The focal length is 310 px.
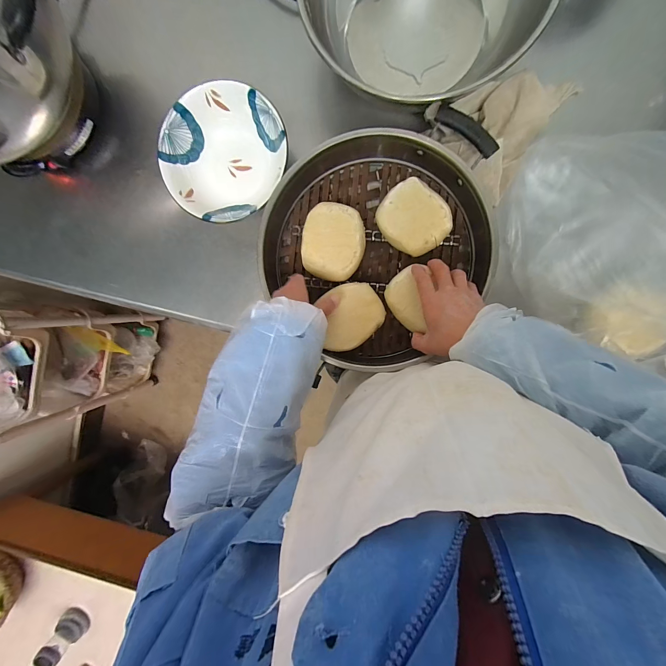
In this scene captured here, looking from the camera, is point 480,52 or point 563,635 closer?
point 563,635

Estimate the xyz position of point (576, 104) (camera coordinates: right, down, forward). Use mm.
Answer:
(372, -349, 470)

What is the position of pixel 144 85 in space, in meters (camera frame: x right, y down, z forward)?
(-0.348, -0.455, 0.566)

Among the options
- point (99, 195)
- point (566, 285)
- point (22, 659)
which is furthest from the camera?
point (22, 659)

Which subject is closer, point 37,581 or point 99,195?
point 99,195

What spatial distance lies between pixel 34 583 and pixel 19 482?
0.572m

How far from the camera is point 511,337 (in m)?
0.320

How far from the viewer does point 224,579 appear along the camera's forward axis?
0.207 metres

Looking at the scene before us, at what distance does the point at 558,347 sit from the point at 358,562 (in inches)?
10.98

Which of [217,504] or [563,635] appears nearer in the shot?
[563,635]

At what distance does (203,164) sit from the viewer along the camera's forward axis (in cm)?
51.5

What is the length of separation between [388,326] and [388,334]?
12 millimetres

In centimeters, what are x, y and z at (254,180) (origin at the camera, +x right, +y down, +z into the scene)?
(-13.2, -25.9, 52.0)

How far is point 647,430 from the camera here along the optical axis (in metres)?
0.246

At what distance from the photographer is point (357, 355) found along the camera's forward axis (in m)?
0.520

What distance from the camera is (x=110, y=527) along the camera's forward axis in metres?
1.029

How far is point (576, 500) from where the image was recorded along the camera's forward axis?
15.1 cm

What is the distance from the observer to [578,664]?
0.113 m

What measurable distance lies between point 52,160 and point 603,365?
0.828m

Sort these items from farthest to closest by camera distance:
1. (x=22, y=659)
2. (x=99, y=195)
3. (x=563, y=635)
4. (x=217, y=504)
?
(x=22, y=659) > (x=99, y=195) > (x=217, y=504) > (x=563, y=635)

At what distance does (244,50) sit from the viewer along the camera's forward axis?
517 millimetres

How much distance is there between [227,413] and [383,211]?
0.339m

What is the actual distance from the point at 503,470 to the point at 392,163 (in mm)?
478
